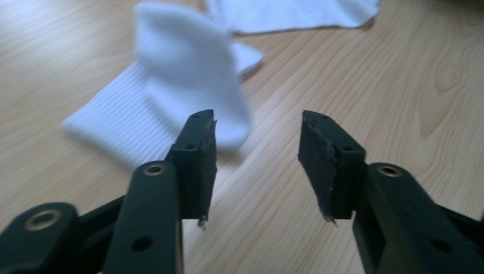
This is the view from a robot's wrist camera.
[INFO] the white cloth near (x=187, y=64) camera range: 0.163 m
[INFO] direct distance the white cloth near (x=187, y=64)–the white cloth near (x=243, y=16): 0.105 m
